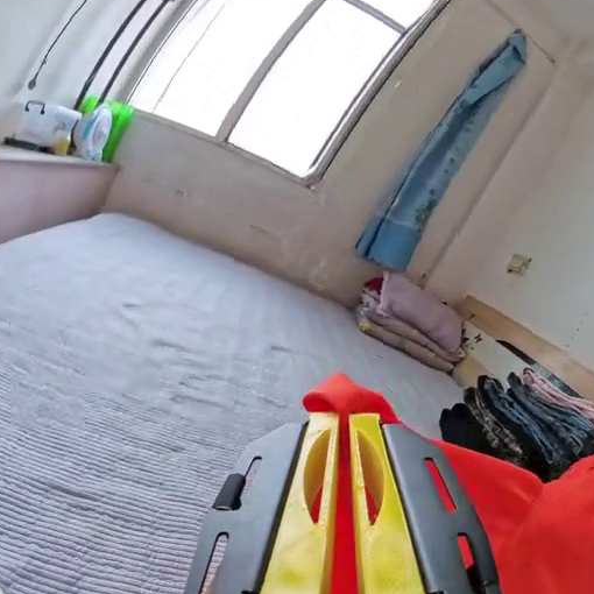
Pixel [181, 462] appears at a camera distance of 49 centimeters.
The camera's distance to pixel [290, 268] comes out to 241 centimeters.
Relative to the camera, pixel [503, 405] sits at a depth of 95 centimeters.
